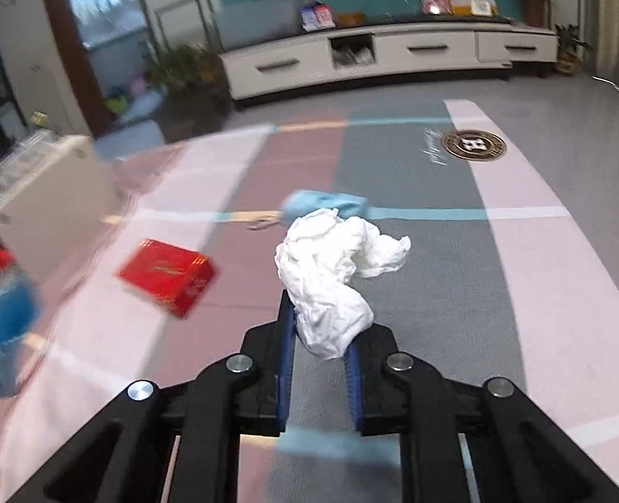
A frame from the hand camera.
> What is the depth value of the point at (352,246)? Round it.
Roughly 11cm from the viewpoint.
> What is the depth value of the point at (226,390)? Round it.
Roughly 7cm from the viewpoint.
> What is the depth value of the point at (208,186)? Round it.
Roughly 41cm from the viewpoint.
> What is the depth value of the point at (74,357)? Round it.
Roughly 24cm from the viewpoint.
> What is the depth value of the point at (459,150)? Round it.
Roughly 36cm from the viewpoint.
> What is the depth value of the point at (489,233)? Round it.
Roughly 26cm from the viewpoint.
